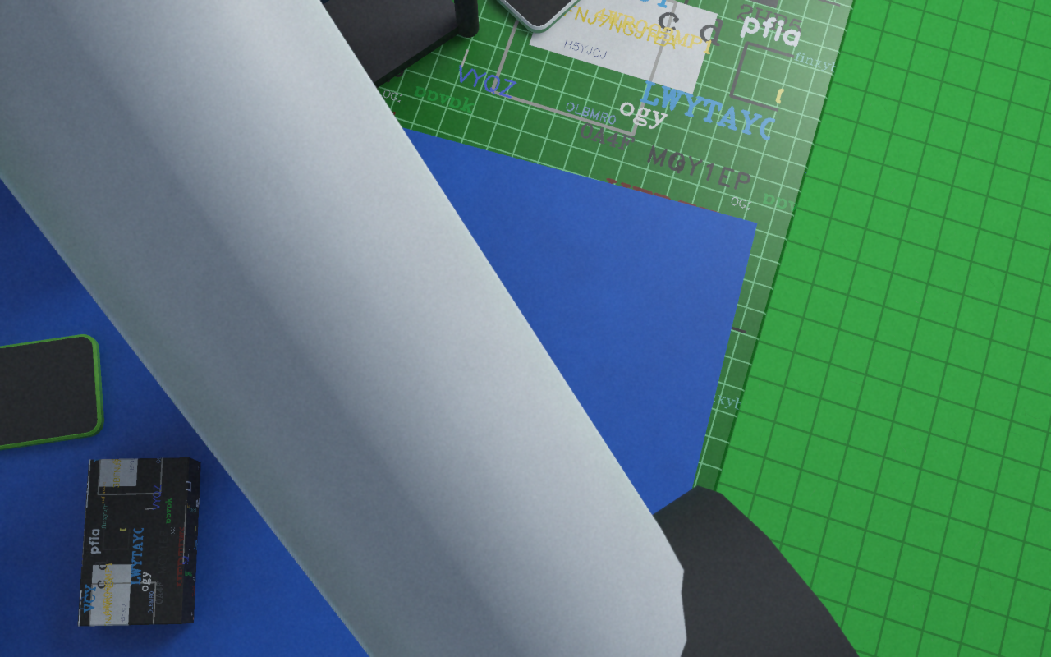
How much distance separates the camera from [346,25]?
783 millimetres

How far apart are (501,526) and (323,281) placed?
0.213 ft

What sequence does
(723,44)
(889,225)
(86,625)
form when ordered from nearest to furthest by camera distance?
(86,625) → (723,44) → (889,225)

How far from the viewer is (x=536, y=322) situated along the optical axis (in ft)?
2.447

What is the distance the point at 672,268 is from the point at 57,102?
0.579 m

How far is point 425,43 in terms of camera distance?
780 mm

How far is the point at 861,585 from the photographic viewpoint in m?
1.464

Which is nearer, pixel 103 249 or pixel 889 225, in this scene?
pixel 103 249

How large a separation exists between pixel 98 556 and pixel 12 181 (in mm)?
511

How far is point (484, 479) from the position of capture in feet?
0.778

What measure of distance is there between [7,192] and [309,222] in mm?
631

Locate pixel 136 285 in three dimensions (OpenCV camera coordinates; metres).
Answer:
(-0.078, -0.009, 0.223)

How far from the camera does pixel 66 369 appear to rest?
0.727 meters

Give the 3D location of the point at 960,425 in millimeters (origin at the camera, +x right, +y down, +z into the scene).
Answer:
(591, 132, 1514)

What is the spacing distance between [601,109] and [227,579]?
40.3 centimetres

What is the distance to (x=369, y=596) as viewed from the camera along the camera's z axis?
0.246 meters

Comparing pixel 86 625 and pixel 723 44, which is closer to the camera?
pixel 86 625

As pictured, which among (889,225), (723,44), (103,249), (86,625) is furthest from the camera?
(889,225)

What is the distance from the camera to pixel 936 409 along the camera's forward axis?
1519mm

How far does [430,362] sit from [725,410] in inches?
20.78

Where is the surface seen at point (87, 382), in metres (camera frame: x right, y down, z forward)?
(-0.285, 0.035, 0.725)

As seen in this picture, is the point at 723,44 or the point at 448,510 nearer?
the point at 448,510

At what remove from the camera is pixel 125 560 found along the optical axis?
0.680 metres
